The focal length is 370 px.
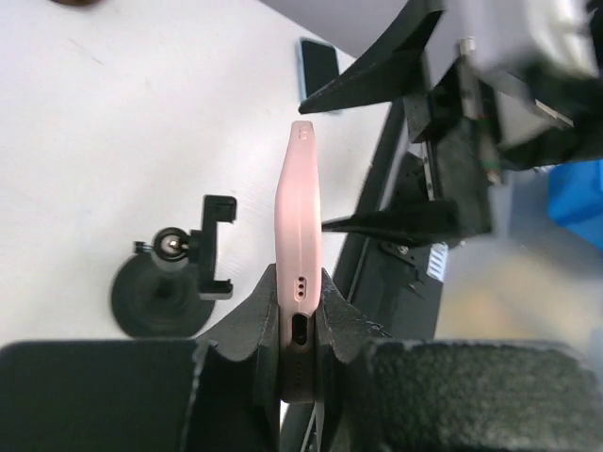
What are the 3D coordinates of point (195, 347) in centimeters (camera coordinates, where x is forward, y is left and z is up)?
(4.0, 1.2, -1.3)

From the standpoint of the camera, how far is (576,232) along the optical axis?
70.7 cm

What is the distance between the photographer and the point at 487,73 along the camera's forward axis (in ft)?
0.474

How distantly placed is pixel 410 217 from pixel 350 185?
0.354 metres

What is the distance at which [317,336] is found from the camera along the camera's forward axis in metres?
0.091

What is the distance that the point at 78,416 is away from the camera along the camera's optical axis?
0.098ft

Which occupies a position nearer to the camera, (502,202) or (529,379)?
(529,379)

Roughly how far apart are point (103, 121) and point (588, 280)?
84.5cm

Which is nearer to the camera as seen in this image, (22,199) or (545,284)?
(22,199)

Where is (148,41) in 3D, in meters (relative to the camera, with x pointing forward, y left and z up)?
(0.540, 0.229, 0.280)

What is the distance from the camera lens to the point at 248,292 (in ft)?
1.479

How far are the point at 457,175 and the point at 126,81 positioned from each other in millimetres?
475

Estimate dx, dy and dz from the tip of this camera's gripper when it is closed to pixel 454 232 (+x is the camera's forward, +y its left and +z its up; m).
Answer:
(0.044, -0.081, 0.017)

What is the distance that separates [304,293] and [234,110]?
0.497m

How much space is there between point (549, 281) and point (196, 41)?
71.5 centimetres

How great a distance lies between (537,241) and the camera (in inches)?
26.37

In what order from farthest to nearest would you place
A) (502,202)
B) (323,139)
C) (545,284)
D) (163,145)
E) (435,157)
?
(502,202) > (545,284) > (323,139) > (163,145) > (435,157)

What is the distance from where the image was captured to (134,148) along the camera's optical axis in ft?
1.540

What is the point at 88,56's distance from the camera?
496mm

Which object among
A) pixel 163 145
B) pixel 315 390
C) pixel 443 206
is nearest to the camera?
pixel 315 390

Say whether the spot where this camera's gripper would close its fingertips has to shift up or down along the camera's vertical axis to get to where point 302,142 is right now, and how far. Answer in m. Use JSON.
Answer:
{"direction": "up", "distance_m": 0.048}

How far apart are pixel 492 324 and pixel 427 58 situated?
0.461 metres

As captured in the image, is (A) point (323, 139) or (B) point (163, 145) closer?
(B) point (163, 145)

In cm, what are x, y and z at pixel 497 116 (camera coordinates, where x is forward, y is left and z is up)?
(18.8, -9.9, 5.9)

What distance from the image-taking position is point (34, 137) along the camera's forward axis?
43.1cm

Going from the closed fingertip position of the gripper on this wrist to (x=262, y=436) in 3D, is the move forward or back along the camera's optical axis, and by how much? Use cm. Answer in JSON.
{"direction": "back", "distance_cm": 7.6}

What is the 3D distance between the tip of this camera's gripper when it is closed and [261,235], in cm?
34.0
